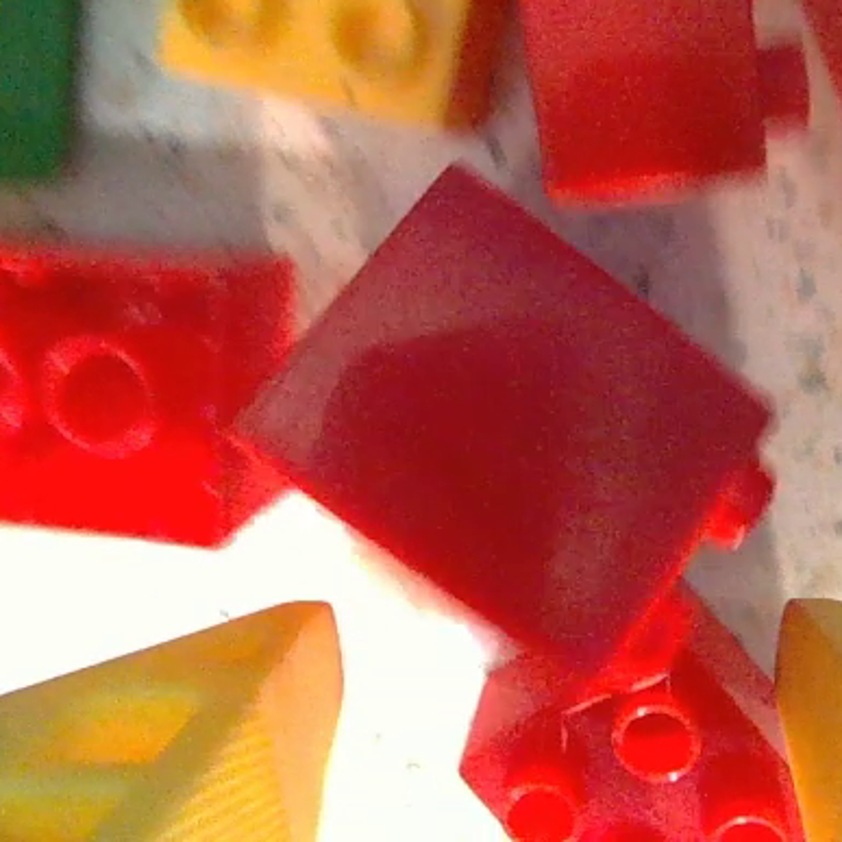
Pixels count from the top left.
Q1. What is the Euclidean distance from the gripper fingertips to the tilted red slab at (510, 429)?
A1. Around 3.1 cm.

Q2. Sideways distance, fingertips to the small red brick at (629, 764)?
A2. Right by 0.8 cm.

